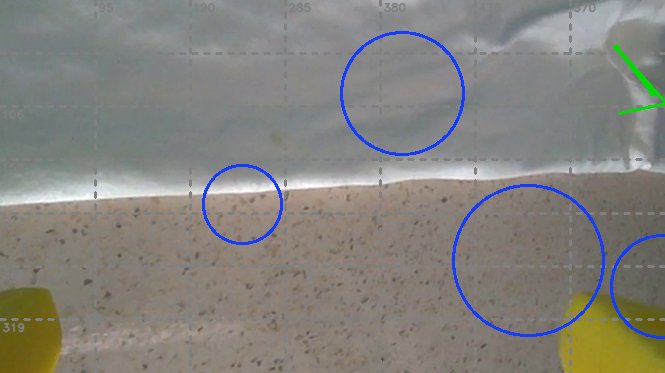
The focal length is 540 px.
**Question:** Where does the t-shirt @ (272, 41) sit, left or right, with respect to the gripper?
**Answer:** Left.

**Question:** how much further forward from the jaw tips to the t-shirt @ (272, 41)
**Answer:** 141 millimetres.

